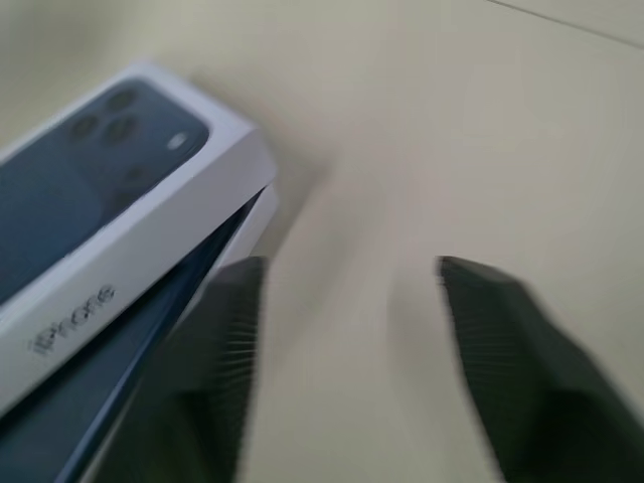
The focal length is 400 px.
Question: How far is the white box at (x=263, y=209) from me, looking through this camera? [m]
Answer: 0.16m

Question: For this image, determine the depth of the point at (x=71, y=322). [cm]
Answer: 12cm

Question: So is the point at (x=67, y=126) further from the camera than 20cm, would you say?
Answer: no

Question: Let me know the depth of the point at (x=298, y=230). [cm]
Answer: 16cm

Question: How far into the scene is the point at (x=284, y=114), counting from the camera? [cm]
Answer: 19cm

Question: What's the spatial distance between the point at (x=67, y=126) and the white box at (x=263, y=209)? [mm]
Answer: 81mm

